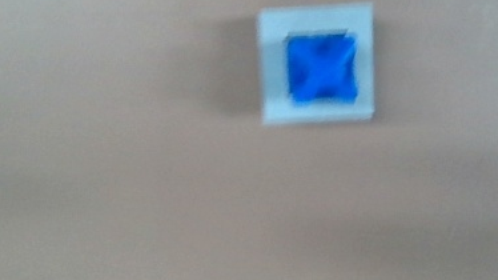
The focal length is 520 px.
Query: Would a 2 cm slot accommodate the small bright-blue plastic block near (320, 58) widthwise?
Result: No.
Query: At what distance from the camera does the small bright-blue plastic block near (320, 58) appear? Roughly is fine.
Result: About 40 cm.
